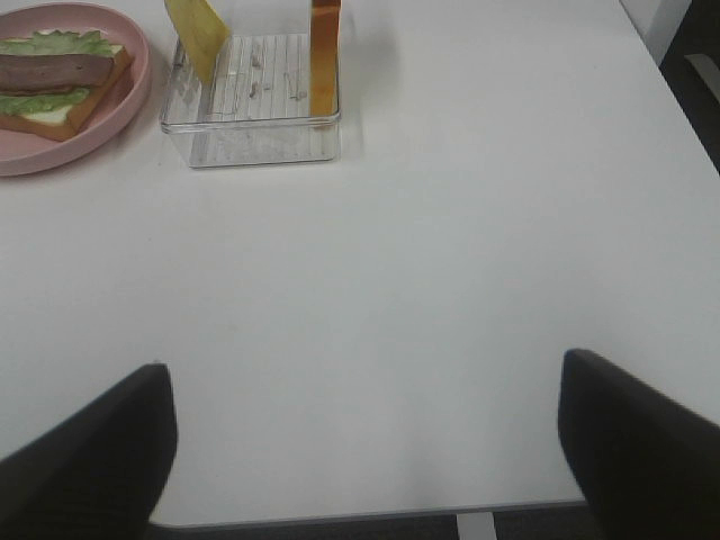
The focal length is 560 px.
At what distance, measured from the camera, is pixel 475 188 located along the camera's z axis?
423 millimetres

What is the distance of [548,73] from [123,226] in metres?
0.373

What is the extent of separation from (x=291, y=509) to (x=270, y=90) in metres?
0.342

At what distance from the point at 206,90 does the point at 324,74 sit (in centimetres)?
12.7

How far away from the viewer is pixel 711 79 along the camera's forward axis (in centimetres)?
150.1

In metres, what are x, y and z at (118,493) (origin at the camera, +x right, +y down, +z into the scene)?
(-0.040, 0.040, 0.095)

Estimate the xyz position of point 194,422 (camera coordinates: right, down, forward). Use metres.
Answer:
(-0.096, 0.100, 0.328)

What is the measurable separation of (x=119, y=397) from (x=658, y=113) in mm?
482

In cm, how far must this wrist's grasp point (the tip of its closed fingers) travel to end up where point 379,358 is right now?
23.0

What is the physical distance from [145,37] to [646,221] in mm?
434

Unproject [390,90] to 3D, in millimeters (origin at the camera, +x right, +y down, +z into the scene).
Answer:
(27, -139, 490)

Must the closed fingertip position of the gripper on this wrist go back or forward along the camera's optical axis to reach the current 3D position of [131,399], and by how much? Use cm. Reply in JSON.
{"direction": "back", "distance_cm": 2.1}

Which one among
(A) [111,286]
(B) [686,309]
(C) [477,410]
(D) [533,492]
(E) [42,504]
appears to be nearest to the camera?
(E) [42,504]

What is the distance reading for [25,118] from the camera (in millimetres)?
446

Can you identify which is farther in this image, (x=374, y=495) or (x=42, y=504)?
(x=374, y=495)

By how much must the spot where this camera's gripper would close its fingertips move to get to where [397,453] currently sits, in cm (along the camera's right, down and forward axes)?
(2.1, 8.2, 19.4)

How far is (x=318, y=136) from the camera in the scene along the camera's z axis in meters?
0.428

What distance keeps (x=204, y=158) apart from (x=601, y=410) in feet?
1.268

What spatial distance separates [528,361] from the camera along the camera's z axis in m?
0.343

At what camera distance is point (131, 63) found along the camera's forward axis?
50.7 centimetres

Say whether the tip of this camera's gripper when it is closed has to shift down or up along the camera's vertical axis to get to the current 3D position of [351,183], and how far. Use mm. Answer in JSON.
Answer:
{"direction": "up", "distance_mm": 82}

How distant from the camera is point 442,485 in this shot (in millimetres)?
305

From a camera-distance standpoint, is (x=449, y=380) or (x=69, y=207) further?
(x=69, y=207)

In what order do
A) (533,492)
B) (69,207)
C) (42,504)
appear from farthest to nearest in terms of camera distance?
(69,207), (533,492), (42,504)

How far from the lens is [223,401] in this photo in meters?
0.335

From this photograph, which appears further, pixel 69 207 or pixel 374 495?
pixel 69 207

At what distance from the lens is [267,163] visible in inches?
17.47
